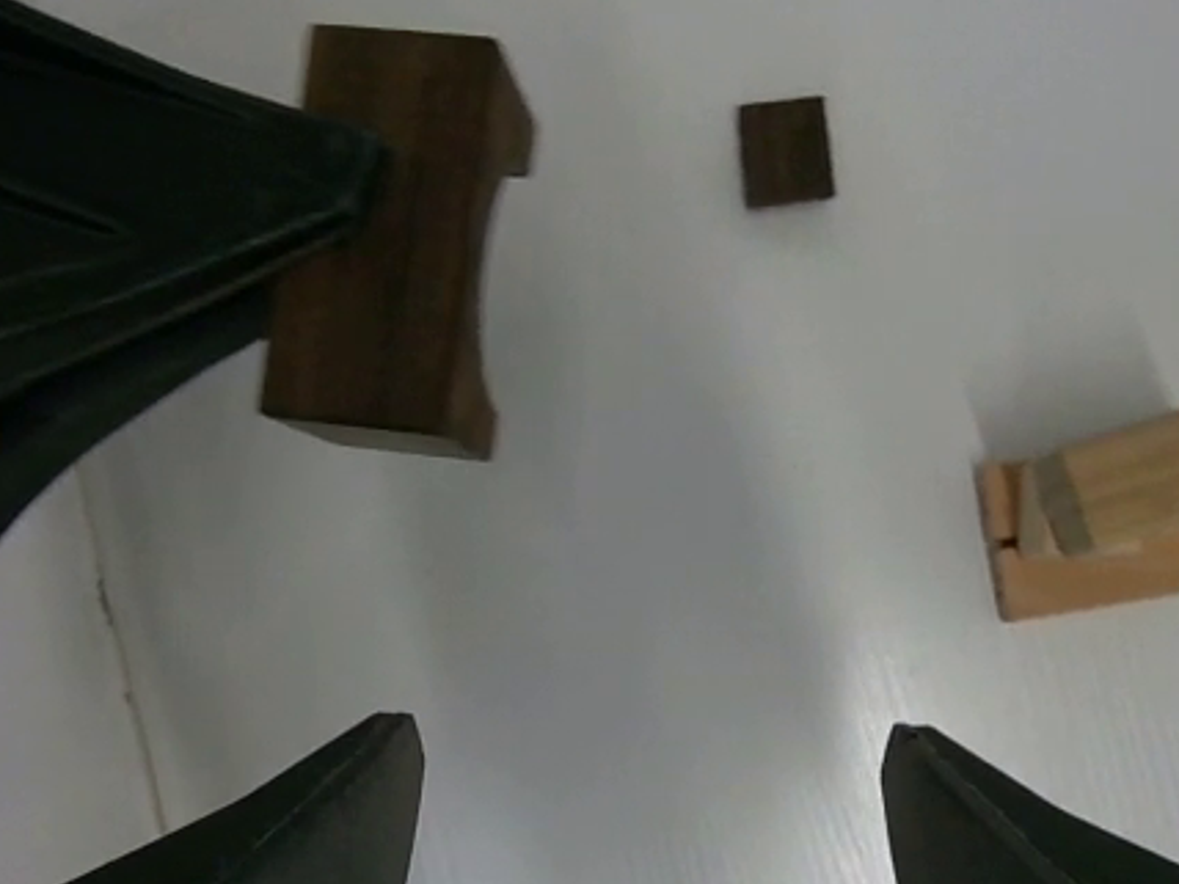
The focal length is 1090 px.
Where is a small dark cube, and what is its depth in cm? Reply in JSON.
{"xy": [786, 144], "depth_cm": 35.8}
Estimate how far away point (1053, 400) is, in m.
0.364
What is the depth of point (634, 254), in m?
0.379
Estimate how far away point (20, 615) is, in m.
0.389
